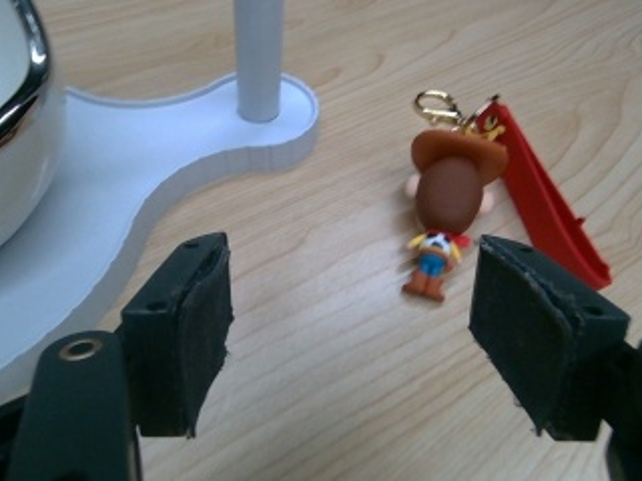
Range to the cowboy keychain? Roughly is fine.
Looks like 7 inches.
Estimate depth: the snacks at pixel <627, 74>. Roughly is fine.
The camera can't see the snacks from here.
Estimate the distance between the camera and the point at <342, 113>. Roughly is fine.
Estimated at 9 inches.
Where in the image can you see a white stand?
<217, 141>
